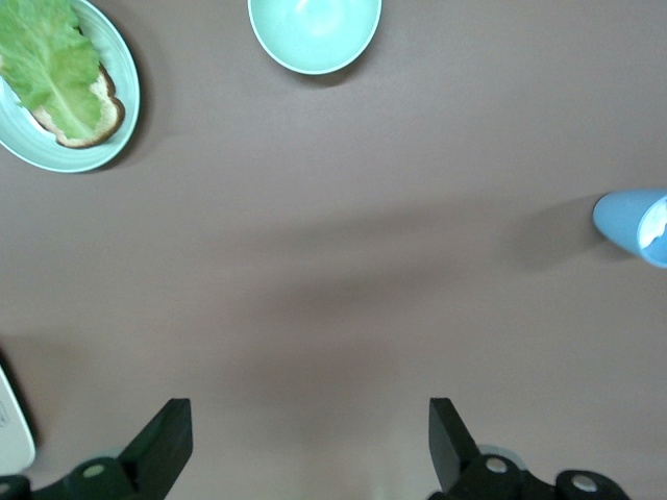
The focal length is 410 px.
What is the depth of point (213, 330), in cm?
56.3
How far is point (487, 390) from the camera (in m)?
0.57
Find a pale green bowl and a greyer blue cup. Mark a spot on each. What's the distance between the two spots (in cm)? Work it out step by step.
Pale green bowl: at (312, 31), depth ≈ 45.0 cm
Greyer blue cup: at (637, 221), depth ≈ 40.9 cm
Difference across the image ≈ 39.8 cm
Depth difference = 45.0 − 40.9 = 4.1 cm
Total distance = √(difference across the image² + depth difference²) = √(39.8² + 4.1²) = 40.0 cm
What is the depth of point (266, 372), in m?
0.58
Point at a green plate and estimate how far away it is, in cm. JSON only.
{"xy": [127, 88], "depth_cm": 47.6}
